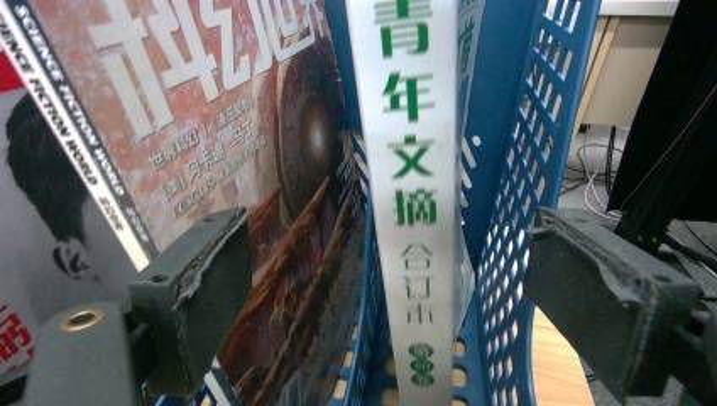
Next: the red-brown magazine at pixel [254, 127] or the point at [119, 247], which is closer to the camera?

red-brown magazine at pixel [254, 127]

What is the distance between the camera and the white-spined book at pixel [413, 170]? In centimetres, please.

7.1

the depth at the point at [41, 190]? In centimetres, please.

16.9

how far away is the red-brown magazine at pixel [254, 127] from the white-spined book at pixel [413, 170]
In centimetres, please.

10.2

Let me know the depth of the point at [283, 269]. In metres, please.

0.183

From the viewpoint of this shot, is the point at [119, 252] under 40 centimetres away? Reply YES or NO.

YES

